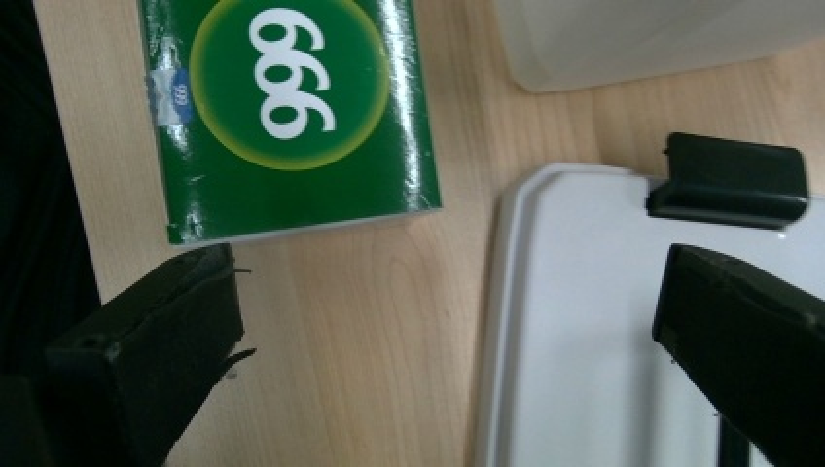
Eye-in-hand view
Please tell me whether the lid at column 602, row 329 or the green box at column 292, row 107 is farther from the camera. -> The lid
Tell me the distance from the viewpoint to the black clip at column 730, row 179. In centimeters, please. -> Approximately 17.6 centimeters
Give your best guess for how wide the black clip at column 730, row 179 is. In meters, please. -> Approximately 0.036 meters
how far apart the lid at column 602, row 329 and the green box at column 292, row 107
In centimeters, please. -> Approximately 15.0 centimeters
